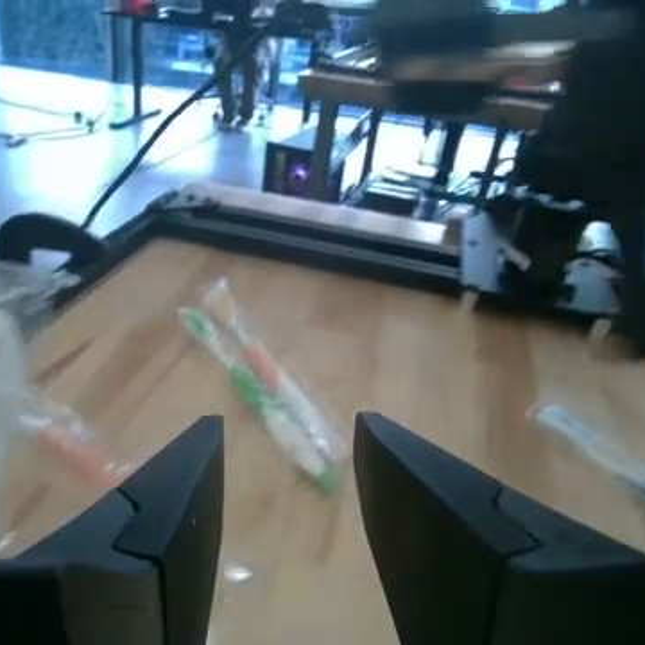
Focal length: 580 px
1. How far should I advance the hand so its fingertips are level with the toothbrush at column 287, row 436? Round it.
About 0.21 metres, forward only.
